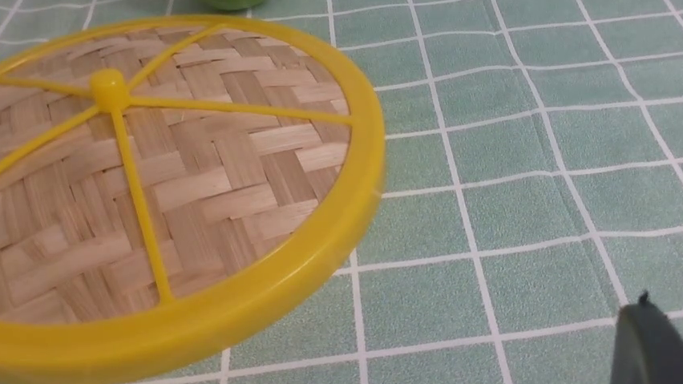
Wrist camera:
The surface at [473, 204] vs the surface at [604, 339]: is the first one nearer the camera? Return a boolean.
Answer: False
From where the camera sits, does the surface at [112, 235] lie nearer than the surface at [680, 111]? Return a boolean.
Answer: True
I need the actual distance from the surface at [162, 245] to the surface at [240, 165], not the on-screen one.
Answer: Roughly 4.6 cm
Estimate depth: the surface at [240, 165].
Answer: Roughly 29.6 cm
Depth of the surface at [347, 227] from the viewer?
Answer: Roughly 28.0 cm
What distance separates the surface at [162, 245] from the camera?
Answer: Roughly 27.1 cm
